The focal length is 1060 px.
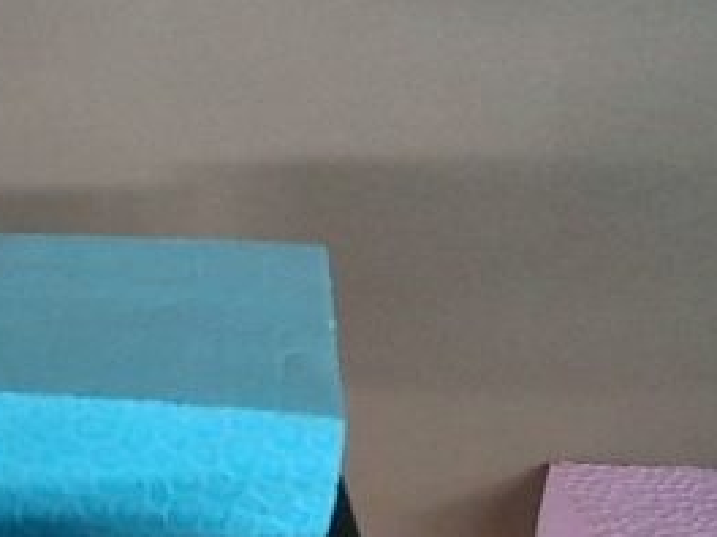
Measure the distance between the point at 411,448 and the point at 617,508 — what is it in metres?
0.053

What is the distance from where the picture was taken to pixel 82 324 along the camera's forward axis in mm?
147

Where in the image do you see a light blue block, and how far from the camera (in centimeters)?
[107,516], 13.3 centimeters

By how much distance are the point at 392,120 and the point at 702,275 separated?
9.1 centimetres

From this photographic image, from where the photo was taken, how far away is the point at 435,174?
0.262 metres

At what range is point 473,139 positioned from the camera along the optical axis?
0.854 feet

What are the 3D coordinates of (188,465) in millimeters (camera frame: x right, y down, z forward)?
(-21, 24, 131)

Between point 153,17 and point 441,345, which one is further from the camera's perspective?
point 441,345

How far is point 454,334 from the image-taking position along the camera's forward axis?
28.0cm

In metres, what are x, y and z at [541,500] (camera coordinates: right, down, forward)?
(0.048, 0.062, 0.305)

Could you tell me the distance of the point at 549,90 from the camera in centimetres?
25.9

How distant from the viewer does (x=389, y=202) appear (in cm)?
26.3

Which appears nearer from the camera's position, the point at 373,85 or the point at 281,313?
the point at 281,313

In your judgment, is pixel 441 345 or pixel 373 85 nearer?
pixel 373 85

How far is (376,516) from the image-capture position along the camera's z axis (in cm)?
29.8

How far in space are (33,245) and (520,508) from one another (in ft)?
0.577

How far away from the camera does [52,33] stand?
23.3 cm

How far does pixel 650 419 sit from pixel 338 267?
0.315 ft
